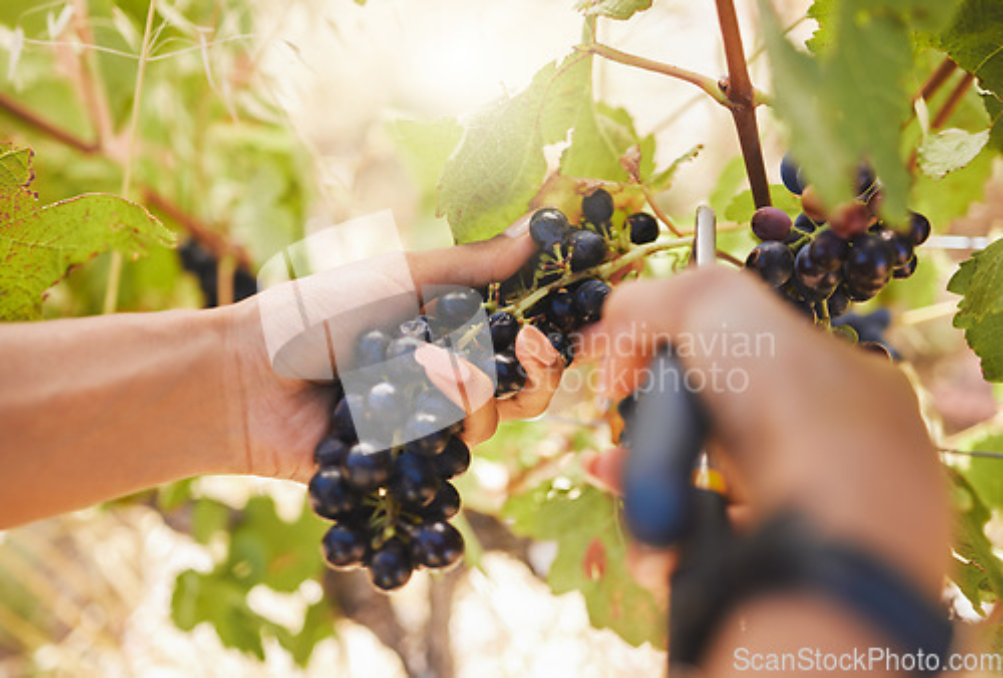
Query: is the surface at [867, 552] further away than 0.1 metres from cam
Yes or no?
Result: yes
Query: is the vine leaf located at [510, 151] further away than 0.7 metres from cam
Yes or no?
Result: no
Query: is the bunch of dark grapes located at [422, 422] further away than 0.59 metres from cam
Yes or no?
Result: no
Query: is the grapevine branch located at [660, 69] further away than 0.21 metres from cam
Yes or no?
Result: yes
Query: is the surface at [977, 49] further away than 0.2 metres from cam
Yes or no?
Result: yes
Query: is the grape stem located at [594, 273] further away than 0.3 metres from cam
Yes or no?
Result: yes
